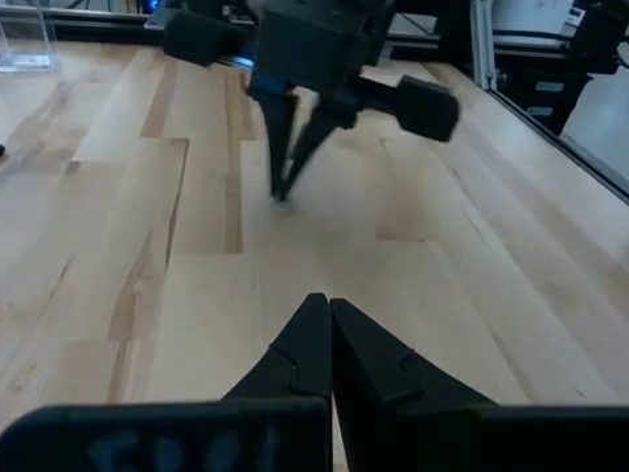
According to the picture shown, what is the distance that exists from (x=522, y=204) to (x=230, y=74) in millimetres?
351

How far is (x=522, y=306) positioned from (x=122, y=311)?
22.2 cm

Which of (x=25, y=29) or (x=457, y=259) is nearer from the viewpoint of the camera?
(x=457, y=259)

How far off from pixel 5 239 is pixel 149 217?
82 mm

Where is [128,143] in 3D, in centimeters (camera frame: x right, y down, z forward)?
(-15.4, -7.7, 34.8)

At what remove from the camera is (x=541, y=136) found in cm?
46.3

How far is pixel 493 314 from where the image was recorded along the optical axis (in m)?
0.24

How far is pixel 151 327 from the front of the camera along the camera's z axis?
206mm

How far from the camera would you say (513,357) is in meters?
0.22

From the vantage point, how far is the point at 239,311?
0.22 metres

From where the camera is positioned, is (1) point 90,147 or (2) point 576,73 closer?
(1) point 90,147

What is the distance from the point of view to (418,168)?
37.0cm

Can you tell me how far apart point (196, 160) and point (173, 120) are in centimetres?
7.8

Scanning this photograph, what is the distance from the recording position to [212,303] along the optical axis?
223 millimetres

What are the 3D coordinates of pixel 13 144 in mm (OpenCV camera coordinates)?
(-238, -72, 325)

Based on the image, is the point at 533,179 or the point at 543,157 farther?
the point at 543,157

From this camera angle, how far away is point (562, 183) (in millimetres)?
382

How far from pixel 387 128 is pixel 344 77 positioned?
229 mm

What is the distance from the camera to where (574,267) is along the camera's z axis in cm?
28.8

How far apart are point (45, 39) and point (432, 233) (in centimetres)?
45.6

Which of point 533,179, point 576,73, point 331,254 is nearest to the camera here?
point 331,254

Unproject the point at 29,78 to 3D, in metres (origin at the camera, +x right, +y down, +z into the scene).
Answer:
(-0.299, -0.165, 0.432)

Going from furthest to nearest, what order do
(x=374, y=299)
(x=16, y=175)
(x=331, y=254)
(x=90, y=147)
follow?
(x=90, y=147), (x=16, y=175), (x=331, y=254), (x=374, y=299)
